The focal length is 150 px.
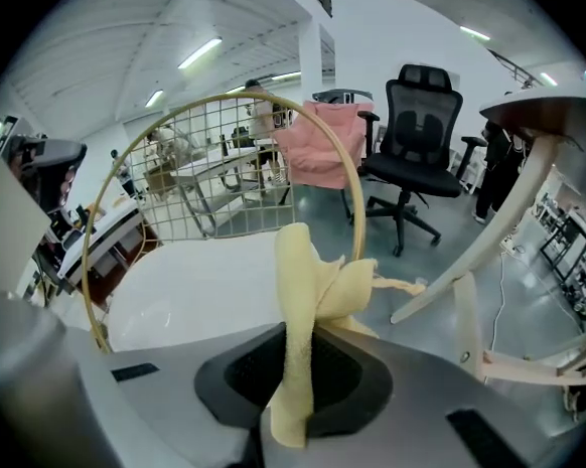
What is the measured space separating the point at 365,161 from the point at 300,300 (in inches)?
32.72

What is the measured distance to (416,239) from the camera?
0.88m

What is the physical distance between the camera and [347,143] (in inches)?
33.73

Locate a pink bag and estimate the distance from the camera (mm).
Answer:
[324, 142], 1212 mm

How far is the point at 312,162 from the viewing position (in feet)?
3.22

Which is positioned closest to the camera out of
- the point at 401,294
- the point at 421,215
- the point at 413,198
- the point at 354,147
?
the point at 401,294

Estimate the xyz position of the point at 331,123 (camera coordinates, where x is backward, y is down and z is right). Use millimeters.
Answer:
(-1174, -1001, 337)

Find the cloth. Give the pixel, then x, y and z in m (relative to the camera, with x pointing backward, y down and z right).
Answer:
(310,286), at (-0.095, 0.035, 0.012)

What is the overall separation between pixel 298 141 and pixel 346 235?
82.4cm

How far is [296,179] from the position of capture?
1151mm

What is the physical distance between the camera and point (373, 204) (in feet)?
4.14

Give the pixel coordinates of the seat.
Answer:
(208, 286)

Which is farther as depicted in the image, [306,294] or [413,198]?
[413,198]

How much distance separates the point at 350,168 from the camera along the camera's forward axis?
0.569ft

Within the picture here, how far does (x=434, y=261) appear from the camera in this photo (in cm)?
72.8

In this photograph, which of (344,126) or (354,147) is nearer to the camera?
(354,147)

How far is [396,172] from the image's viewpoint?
1.965ft

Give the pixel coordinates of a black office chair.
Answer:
(415, 117)

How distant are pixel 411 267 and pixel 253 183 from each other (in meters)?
1.53

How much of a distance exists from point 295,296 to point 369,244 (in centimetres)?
95.5

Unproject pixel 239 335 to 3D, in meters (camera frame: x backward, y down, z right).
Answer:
(-0.072, 0.057, -0.031)
